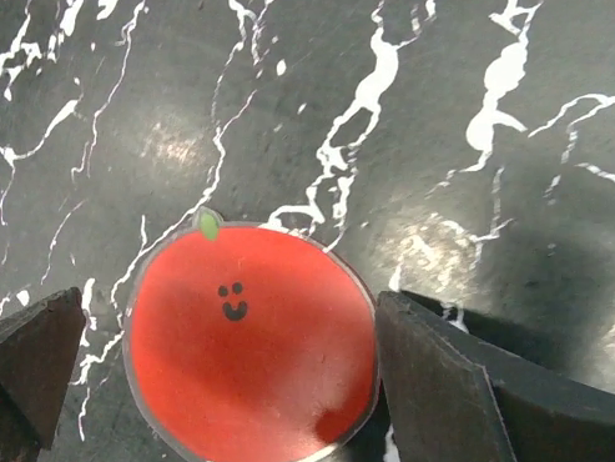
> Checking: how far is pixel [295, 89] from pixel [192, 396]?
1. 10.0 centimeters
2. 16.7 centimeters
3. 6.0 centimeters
1
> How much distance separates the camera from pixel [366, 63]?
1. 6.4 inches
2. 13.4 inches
1
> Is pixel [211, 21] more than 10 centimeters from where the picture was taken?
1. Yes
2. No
1
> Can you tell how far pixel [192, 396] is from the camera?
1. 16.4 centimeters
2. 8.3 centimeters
1
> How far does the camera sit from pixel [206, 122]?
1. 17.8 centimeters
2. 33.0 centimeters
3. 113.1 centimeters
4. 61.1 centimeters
1
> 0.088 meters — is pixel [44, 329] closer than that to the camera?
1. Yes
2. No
2
